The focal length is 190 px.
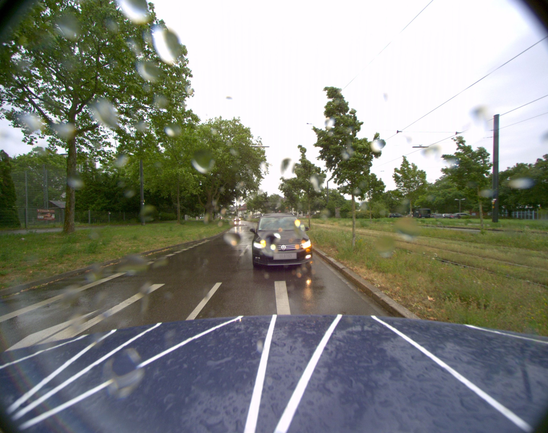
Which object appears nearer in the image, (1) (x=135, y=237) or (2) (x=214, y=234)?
(1) (x=135, y=237)

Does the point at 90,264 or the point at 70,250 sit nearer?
the point at 90,264

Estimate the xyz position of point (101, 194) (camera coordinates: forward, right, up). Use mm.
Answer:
(21340, -19268, 2678)

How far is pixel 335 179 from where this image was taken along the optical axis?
24.5 ft

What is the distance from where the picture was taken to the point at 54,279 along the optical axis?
5.28 m

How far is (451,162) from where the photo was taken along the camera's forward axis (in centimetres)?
1233

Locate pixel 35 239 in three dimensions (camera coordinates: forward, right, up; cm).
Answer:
(902, -1124, -98)

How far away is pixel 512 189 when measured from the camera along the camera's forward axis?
3229cm

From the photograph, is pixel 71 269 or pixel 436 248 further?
pixel 436 248

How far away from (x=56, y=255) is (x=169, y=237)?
657cm

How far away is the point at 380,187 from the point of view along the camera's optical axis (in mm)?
22544

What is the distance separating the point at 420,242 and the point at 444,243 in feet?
3.71

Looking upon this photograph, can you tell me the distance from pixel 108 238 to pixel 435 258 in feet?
50.8

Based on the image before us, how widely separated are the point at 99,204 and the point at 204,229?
37.9 ft

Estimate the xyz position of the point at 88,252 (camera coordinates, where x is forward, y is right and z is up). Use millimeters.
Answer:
(7159, -6931, -1263)

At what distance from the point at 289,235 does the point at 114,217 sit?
2540 cm

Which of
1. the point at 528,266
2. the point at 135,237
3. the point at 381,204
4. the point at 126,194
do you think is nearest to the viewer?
the point at 528,266

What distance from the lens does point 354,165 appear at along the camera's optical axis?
655cm

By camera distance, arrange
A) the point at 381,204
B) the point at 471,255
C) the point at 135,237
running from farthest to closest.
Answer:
1. the point at 381,204
2. the point at 135,237
3. the point at 471,255

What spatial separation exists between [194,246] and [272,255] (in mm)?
8724

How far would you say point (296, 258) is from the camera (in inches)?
201

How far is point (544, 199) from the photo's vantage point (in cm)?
3173

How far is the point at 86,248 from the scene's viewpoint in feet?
24.0
